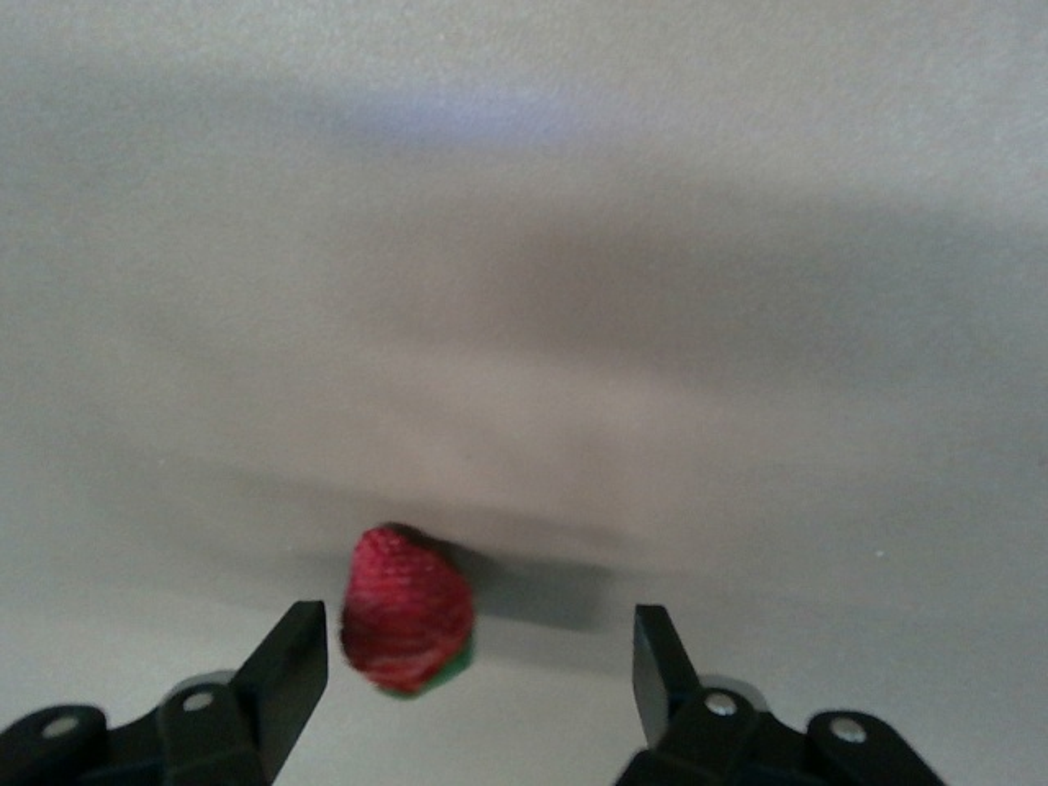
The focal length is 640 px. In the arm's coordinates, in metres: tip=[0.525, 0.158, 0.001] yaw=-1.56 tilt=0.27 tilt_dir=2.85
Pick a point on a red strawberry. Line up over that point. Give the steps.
Red strawberry: at (410, 601)
Spot straight below the gripper: (488, 612)
Offset right in the picture: about -0.015 m
Offset up in the picture: about 0.020 m
Picture right, in the arm's axes = (cos(yaw), sin(yaw)) = (cos(-1.56), sin(-1.56)) = (0.011, -1.000)
Picture up, in the arm's axes = (-sin(yaw), cos(yaw)) = (1.000, 0.011)
Move = offset right * picture right + offset up * picture up = -0.015 * (0.011, -1.000) + 0.020 * (1.000, 0.011) = (0.020, 0.015) m
Target = tip + move = (0.525, 0.158) + (0.020, 0.015) = (0.545, 0.173) m
Distance to move = sqrt(0.020^2 + 0.015^2) = 0.025 m
Lined up before the move (within 0.02 m)? 0.025 >= 0.02, so no
